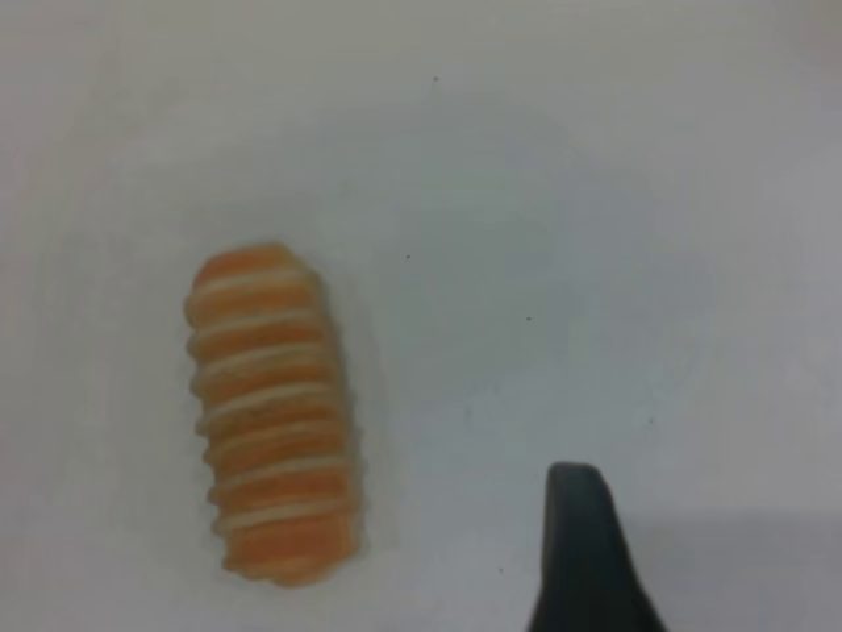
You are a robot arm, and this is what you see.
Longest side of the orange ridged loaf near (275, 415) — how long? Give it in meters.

approx. 0.148 m

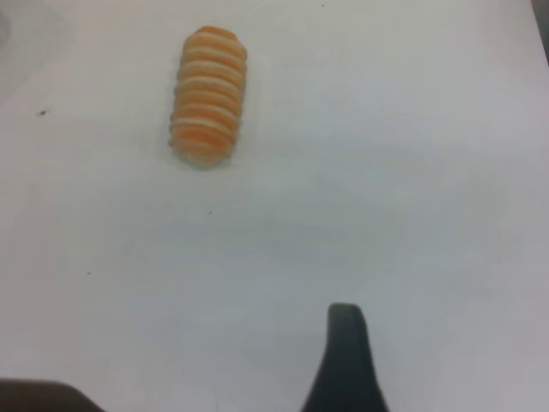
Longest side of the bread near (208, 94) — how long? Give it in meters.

approx. 0.139 m

